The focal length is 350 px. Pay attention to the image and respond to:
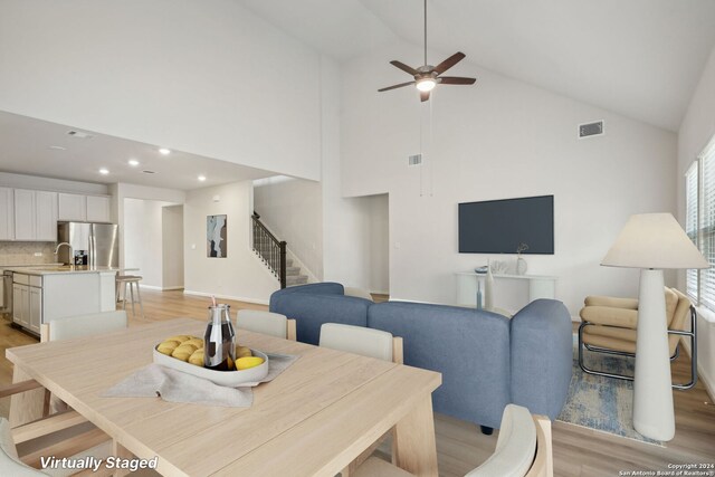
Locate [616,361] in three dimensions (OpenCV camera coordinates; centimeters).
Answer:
(257, 122, 352)

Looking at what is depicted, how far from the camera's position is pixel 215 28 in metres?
5.55

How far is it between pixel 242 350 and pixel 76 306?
4.81m

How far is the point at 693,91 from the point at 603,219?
2244 millimetres

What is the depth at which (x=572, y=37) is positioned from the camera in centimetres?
341

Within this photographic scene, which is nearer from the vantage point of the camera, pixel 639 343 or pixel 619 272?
pixel 639 343

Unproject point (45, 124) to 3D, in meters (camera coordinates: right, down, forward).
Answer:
(-3.55, -1.29, 4.02)

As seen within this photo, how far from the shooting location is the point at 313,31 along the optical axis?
6809 millimetres

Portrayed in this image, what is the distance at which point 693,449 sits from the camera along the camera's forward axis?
2.04 m

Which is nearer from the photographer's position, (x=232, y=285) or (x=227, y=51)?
(x=227, y=51)

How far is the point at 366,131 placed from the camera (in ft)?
25.1

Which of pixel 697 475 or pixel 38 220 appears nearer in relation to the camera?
pixel 697 475

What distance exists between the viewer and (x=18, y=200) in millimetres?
6547

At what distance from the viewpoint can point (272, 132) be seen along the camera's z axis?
21.3 feet

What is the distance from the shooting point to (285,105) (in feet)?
22.2

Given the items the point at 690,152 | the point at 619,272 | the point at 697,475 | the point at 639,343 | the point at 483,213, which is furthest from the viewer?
the point at 483,213

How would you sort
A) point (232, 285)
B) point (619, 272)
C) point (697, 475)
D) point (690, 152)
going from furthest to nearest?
1. point (232, 285)
2. point (619, 272)
3. point (690, 152)
4. point (697, 475)

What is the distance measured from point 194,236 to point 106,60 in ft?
16.9

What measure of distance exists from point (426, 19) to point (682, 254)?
4.47m

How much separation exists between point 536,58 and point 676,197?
263 centimetres

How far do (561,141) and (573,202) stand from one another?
0.98 m

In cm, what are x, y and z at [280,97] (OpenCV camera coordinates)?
(-144, -265, 668)

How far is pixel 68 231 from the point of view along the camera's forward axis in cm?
698
